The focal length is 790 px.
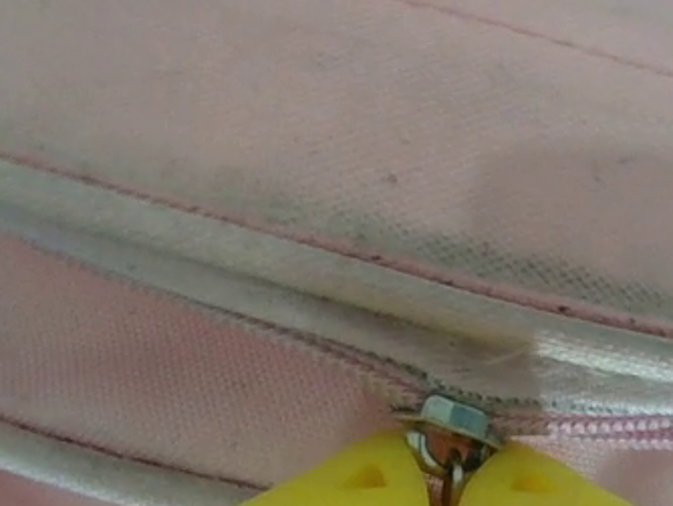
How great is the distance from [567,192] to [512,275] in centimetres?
1.2

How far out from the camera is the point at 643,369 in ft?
0.27

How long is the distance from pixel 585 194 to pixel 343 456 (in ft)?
0.13

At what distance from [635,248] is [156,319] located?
0.05 m

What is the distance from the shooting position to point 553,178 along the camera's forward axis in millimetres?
86

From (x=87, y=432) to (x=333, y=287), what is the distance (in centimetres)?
3.3

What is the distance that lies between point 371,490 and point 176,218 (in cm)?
3.4

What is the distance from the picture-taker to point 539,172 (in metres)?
0.09

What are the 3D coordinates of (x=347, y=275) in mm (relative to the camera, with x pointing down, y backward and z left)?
(2, -82, -1)

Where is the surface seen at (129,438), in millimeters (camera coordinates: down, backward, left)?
(21, -92, 23)

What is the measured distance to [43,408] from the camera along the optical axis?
0.305 feet

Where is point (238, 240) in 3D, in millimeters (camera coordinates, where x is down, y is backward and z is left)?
(-1, -82, 10)

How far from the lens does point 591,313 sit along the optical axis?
82 mm

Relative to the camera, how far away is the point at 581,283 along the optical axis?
8.2 centimetres

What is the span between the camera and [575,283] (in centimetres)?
8.2

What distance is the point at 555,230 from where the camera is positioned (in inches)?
3.29

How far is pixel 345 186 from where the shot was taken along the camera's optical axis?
84 millimetres

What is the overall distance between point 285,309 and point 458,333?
1.8 cm
